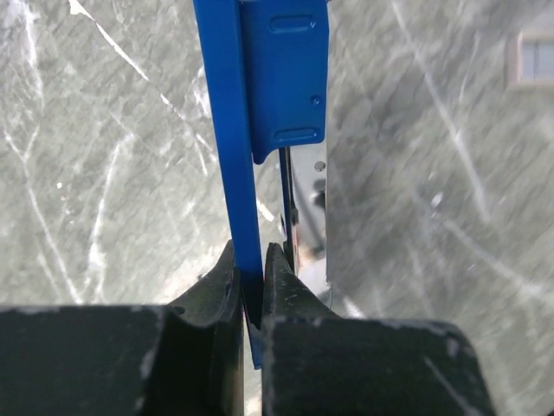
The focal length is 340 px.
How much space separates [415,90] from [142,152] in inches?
7.47

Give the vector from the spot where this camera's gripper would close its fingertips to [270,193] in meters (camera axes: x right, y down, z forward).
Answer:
(0.002, -0.029, 0.076)

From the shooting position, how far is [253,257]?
0.340 ft

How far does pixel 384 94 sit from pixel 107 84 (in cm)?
19.7

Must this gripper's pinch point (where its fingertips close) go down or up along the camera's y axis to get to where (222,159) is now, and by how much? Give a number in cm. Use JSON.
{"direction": "up", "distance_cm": 3.0}

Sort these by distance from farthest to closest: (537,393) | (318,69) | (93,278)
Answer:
(93,278) → (537,393) → (318,69)

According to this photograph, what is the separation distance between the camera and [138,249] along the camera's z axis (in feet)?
0.78

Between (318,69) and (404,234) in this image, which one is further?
(404,234)

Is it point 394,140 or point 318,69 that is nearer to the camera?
point 318,69

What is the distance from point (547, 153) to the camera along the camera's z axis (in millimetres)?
204

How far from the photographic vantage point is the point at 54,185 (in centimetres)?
24.8

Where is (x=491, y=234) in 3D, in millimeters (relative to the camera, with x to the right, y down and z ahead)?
(132, 15, 206)

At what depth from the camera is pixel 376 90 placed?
0.721ft

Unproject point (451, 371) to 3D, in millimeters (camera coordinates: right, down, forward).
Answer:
(16, 15, 31)

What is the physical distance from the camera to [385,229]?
0.704 ft

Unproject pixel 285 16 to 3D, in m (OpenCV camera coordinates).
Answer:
(0.002, -0.044, 0.076)

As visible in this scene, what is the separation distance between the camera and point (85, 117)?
24.8 centimetres

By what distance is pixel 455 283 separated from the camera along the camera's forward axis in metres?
0.21

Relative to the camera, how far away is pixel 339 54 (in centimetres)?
22.4

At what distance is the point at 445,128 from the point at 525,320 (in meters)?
0.12

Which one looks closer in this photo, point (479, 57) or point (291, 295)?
point (291, 295)

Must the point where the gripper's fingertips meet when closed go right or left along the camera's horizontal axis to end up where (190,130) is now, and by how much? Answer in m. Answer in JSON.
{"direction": "left", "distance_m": 0.054}

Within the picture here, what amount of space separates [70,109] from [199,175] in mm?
114

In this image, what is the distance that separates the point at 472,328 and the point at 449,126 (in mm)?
125

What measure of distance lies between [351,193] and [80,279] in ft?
0.66

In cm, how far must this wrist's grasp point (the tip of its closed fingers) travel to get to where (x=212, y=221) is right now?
9.0

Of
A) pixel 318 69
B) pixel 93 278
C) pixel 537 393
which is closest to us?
pixel 318 69
